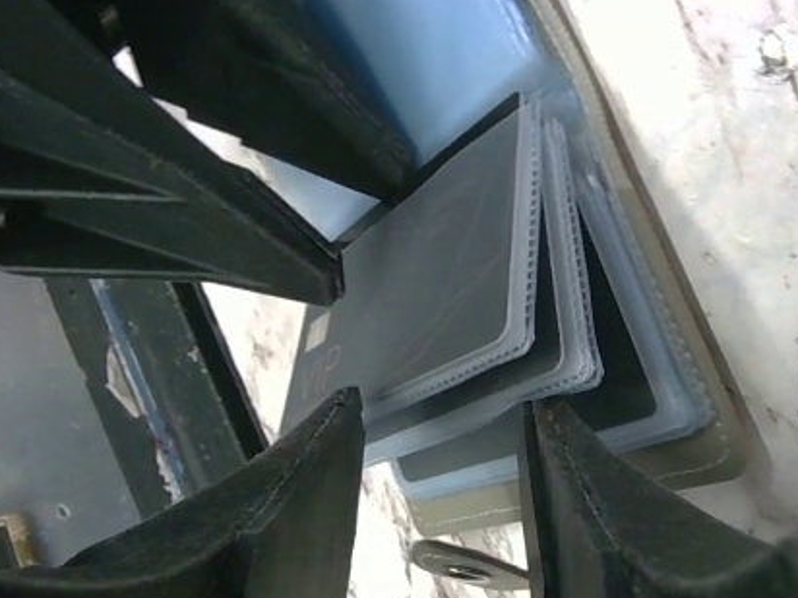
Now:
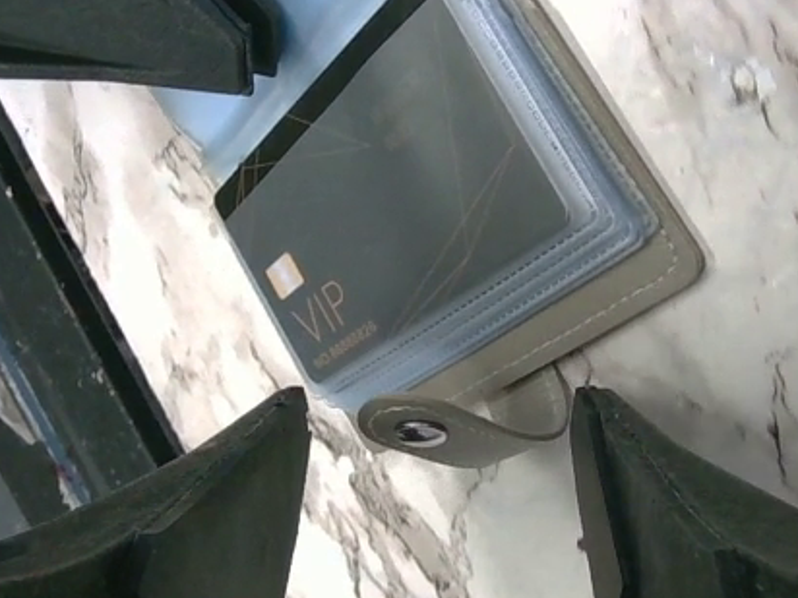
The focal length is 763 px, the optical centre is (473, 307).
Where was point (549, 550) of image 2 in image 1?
hidden
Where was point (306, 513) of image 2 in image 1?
[365, 493]
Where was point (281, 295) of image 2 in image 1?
moved
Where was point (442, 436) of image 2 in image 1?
moved
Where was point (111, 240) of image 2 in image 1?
hidden
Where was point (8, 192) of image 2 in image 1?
hidden
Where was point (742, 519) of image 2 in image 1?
on the gripper
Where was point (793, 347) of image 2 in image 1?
out of view
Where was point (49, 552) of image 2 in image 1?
on the gripper
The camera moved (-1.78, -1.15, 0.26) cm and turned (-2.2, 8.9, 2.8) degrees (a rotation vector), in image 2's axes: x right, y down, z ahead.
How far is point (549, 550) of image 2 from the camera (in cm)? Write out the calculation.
Match in image 1: hidden, so can't triangulate
Estimated depth: about 18.3 cm
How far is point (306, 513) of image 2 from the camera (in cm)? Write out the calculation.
Match in image 1: (365, 493)
Lens distortion: small
Without the rotation = (365, 493) rotated by (2.2, -8.9, -2.8) degrees = (251, 476)
Parallax in x = 251 - 306 = -55 px
Pixels from centre = 251 - 473 = -222 px
Depth = (focal length * move right - pixels from centre * move ahead) / parallax = (763 * (-1.78) - (-222) * 0.26) / (-55) = (-1358.14 - (-57.72)) / (-55) = -1300.42 / (-55) = 23.6 cm
